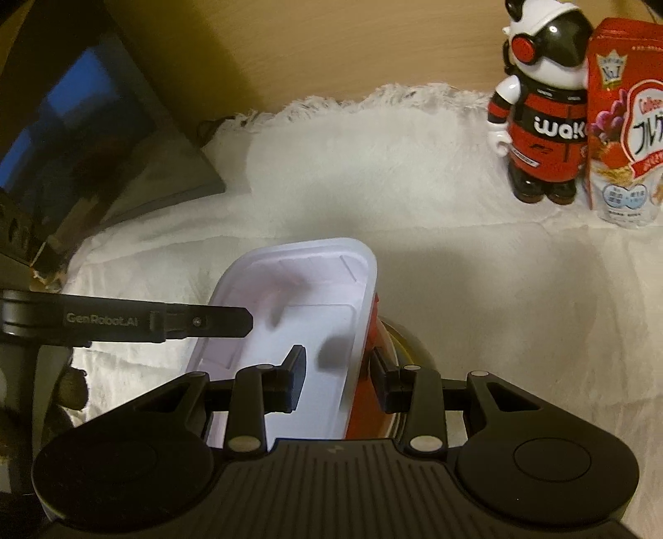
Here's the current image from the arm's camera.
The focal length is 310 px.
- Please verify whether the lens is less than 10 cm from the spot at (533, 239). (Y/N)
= N
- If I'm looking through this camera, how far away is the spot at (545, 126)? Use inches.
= 8.4
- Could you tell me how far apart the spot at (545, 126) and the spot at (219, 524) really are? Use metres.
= 0.330
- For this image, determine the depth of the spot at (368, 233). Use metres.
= 0.366
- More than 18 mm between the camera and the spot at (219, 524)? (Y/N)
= Y
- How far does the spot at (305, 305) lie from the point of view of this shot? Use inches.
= 7.1
